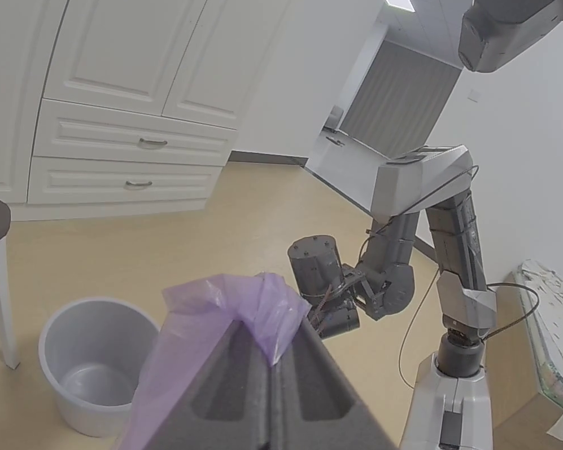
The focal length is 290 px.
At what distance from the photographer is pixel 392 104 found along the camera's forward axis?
20.709 ft

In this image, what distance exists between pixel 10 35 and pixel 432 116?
22.679 ft

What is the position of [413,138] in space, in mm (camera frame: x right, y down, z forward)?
(3030, -1858, 6126)

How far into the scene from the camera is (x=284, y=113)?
2.219 meters

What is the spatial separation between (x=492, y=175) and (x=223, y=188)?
192.6 centimetres

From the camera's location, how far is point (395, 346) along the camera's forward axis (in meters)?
1.195

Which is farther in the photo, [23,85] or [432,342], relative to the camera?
[432,342]

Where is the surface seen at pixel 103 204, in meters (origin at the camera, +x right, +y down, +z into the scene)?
(-0.661, -0.051, 0.983)

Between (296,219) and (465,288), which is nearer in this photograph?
(465,288)

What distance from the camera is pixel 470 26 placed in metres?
0.127

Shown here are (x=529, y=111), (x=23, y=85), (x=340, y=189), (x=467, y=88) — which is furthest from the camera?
(x=340, y=189)

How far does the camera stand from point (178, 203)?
1.260 metres

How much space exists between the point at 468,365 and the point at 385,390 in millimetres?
592

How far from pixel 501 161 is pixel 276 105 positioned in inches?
69.36

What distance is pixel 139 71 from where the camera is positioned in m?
0.745

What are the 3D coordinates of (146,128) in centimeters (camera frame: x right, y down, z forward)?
(-46.1, -31.3, 89.4)

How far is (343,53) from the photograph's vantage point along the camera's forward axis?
2.231 metres

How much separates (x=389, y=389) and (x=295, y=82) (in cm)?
202.5

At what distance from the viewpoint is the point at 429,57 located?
18.130 feet

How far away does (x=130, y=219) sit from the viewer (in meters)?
1.098

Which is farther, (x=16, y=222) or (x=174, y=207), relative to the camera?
(x=174, y=207)

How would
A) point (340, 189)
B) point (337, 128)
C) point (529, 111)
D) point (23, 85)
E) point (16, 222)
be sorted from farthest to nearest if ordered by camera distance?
point (337, 128), point (340, 189), point (529, 111), point (16, 222), point (23, 85)

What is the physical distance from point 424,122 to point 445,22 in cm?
242.4
